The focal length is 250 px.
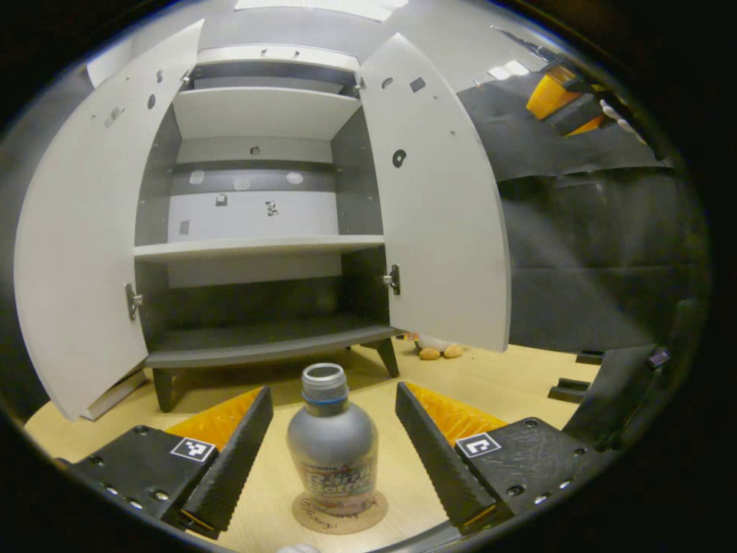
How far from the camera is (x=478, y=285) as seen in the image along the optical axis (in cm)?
29.7

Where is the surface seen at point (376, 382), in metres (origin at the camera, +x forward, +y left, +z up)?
(0.471, -0.023, -0.252)

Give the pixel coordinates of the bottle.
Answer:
(332, 445)

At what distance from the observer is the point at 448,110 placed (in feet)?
0.918

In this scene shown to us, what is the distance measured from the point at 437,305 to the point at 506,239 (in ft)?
0.508

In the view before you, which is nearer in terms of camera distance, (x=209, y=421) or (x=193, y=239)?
(x=209, y=421)

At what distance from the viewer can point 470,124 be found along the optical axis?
0.259 m

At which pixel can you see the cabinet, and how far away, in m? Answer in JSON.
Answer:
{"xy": [259, 230], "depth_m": 0.598}

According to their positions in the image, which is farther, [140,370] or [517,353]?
[517,353]

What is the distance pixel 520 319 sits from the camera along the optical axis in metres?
0.991

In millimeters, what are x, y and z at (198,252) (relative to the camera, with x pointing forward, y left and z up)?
(318, 265, 45)

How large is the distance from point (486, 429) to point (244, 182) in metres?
0.734

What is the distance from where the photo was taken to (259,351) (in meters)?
0.345

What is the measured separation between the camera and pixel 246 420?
92 mm

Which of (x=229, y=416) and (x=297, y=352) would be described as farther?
(x=297, y=352)

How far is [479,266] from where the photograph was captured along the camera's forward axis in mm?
294

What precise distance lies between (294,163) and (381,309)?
0.548 metres

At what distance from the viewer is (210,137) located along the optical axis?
0.510 metres

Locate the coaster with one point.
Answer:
(338, 525)

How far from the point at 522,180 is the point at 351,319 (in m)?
0.991
